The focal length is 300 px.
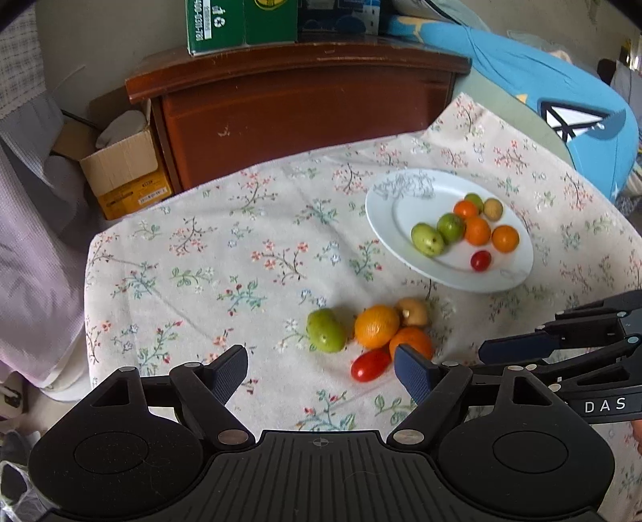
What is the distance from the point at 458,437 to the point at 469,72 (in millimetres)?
535

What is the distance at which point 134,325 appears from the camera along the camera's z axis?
0.22 metres

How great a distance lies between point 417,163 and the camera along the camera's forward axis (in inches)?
15.87

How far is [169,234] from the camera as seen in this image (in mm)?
295

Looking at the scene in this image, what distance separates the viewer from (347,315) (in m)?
0.24

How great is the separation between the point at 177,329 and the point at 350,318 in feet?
0.47

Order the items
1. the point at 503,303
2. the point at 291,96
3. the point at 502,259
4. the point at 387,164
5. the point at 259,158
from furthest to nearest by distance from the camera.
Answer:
the point at 387,164 → the point at 259,158 → the point at 291,96 → the point at 502,259 → the point at 503,303

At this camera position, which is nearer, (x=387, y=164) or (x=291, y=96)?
(x=291, y=96)

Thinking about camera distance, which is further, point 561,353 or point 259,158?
point 259,158

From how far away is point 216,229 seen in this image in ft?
0.99

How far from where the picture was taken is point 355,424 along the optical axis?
7.28 inches

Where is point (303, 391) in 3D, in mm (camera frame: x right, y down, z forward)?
(-13, 80, 200)

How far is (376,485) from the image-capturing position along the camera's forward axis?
0.143 feet

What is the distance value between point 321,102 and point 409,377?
1.108 feet

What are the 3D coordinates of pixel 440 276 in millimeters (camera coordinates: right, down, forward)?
(105, -1, 252)

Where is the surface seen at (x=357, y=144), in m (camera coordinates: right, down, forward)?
(0.052, -0.193, 0.405)

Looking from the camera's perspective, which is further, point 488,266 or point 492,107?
point 492,107

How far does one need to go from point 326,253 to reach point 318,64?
21.6 cm

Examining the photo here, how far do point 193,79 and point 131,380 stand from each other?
281mm

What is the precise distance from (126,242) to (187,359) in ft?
0.55

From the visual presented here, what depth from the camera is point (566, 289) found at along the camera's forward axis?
262 mm

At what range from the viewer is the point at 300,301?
249 mm

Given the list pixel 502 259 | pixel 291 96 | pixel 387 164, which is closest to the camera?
pixel 502 259
